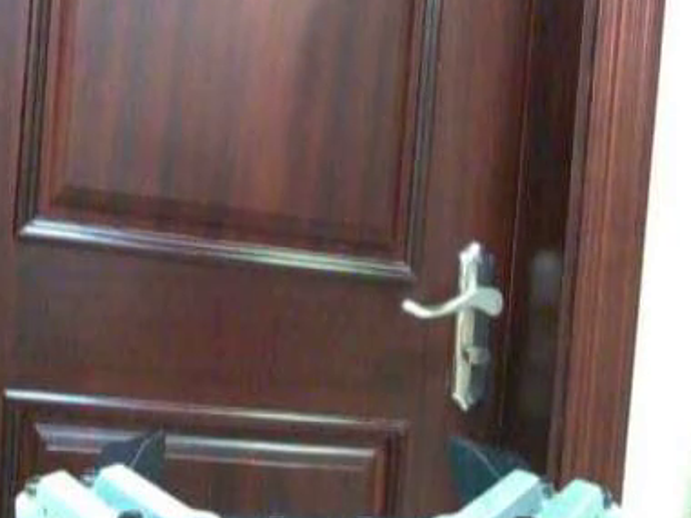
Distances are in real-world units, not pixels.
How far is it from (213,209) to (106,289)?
0.425 feet

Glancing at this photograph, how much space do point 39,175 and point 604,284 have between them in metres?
0.58

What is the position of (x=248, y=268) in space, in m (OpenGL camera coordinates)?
(-0.107, -0.007, -0.636)

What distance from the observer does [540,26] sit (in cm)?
69.4

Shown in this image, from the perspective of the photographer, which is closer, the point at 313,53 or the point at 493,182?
the point at 313,53

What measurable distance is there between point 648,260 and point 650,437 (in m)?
0.14

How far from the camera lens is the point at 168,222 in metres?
0.61

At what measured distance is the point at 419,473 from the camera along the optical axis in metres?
0.69

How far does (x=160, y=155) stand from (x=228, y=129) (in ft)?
0.25

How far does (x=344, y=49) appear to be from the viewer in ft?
2.18

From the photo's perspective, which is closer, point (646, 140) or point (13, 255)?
point (13, 255)

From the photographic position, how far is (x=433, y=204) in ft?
2.26

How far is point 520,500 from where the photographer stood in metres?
0.15

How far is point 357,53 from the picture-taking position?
2.190 ft

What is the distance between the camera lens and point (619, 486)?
0.62 meters

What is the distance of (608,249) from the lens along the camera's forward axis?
0.62 m

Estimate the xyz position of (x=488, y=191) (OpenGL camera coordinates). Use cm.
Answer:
(16.2, 5.9, -70.6)

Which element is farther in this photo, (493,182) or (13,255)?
(493,182)

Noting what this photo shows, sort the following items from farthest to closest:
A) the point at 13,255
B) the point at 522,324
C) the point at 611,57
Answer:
the point at 522,324 > the point at 611,57 > the point at 13,255

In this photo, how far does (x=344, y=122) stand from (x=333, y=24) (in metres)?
0.08

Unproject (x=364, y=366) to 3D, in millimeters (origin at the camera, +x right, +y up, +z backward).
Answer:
(20, -90, -670)

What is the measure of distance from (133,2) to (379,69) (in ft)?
0.90

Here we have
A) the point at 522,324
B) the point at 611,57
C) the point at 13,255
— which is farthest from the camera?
the point at 522,324
